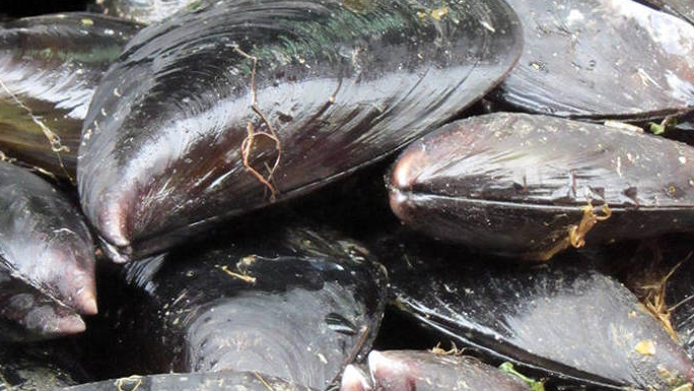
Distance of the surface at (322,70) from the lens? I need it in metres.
0.201

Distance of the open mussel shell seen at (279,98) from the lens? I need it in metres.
0.197

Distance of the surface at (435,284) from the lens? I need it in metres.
0.202

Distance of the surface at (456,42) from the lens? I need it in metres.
0.209

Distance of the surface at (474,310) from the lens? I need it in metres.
0.198

